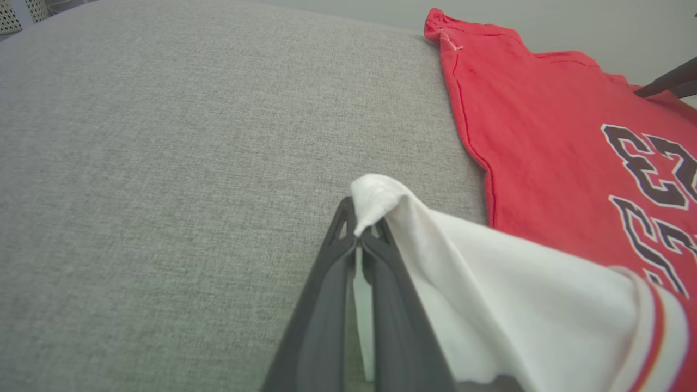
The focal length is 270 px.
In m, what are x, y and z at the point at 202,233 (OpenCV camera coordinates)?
(-0.064, 0.021, 0.116)

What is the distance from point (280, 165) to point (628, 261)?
0.190 m

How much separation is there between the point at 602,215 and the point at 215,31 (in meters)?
0.312

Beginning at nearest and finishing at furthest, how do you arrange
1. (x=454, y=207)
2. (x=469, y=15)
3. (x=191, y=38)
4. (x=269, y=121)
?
(x=454, y=207) < (x=269, y=121) < (x=191, y=38) < (x=469, y=15)

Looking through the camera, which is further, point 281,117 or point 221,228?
point 281,117

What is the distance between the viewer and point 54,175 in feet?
0.404

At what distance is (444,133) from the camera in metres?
0.174

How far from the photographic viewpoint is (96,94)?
0.160m

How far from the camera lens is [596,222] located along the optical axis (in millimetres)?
145

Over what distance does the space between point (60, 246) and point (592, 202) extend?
27.2cm

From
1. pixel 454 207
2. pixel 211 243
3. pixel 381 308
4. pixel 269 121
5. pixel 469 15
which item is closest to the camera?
pixel 381 308

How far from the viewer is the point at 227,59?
0.197 metres

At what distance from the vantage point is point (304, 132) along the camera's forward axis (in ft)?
0.520

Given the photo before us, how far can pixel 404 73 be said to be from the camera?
216 millimetres

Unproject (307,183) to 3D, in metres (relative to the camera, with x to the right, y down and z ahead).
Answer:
(-0.021, -0.002, 0.137)

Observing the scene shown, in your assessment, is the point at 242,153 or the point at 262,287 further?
the point at 242,153

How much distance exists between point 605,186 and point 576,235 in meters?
0.058

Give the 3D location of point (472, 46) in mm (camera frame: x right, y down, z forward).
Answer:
(121, -135, 252)

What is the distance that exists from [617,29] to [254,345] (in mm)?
758

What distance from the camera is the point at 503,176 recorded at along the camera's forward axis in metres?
0.153

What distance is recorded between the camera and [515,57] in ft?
0.837

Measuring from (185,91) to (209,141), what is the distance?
0.051m

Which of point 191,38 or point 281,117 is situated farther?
point 191,38
